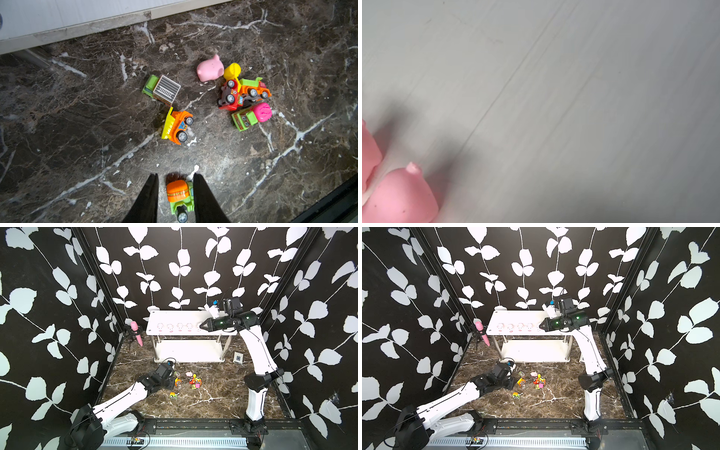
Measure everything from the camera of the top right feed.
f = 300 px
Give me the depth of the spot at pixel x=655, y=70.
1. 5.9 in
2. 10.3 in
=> 1
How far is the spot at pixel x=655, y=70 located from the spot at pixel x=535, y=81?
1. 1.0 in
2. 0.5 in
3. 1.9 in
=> 3
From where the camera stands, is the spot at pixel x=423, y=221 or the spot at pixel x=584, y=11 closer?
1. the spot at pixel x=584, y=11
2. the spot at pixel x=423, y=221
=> 2
